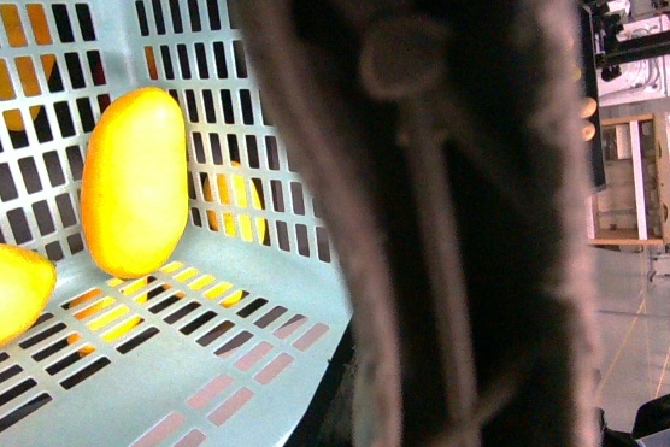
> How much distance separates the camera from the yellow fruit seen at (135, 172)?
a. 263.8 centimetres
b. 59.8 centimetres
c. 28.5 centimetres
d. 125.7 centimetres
c
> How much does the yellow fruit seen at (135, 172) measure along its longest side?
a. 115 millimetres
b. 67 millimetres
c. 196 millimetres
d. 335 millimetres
a
